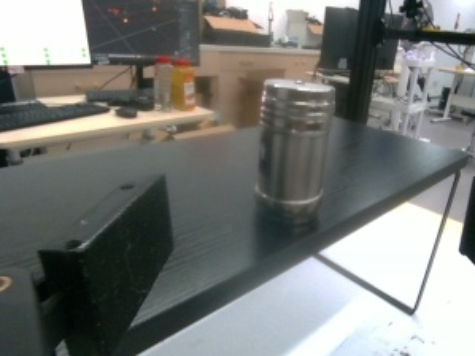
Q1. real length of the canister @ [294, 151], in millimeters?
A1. I make the canister @ [294, 151] about 78 mm.

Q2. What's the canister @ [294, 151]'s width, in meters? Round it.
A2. Something like 0.04 m.

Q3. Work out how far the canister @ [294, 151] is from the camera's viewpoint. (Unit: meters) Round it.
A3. The canister @ [294, 151] sits about 0.19 m away.

